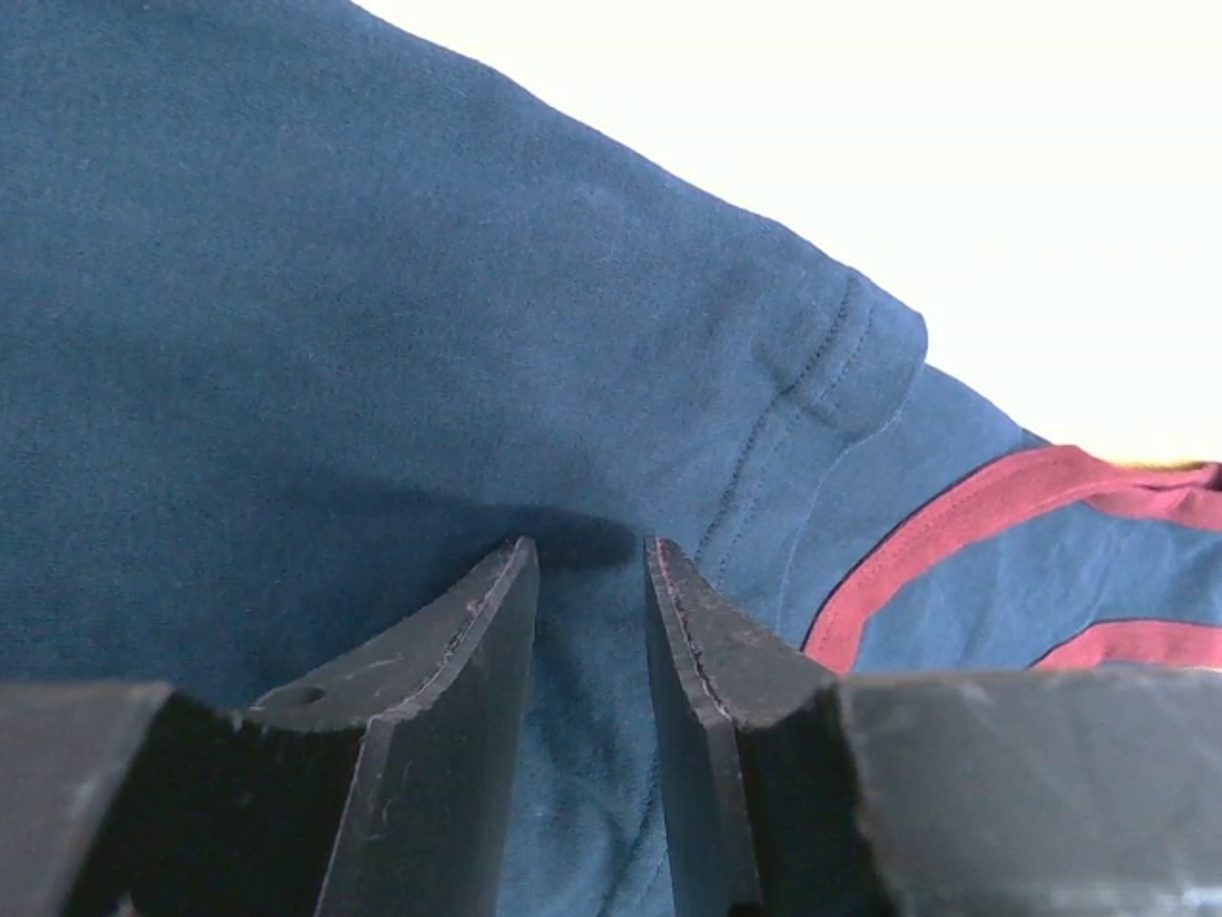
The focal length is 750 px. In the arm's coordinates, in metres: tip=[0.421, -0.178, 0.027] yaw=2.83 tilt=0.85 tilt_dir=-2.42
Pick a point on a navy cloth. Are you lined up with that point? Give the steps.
Navy cloth: at (354, 319)
Going straight down, the gripper lands at: (574, 543)
Error right in the image ~ -0.042 m
Error up in the image ~ 0.044 m
Image right, in the arm's axes = (cos(yaw), sin(yaw)) = (cos(2.83), sin(2.83)) = (-0.952, 0.307)
Image up, in the arm's axes = (-sin(yaw), cos(yaw)) = (-0.307, -0.952)
Move = error right * image right + error up * image up = -0.042 * (-0.952, 0.307) + 0.044 * (-0.307, -0.952) = (0.026, -0.055) m
Goal = tip + move = (0.421, -0.178) + (0.026, -0.055) = (0.447, -0.233) m
Distance to move = sqrt(0.026**2 + (-0.055)**2) = 0.061 m
Lined up (within 0.02 m)? 0.061 >= 0.02, so no
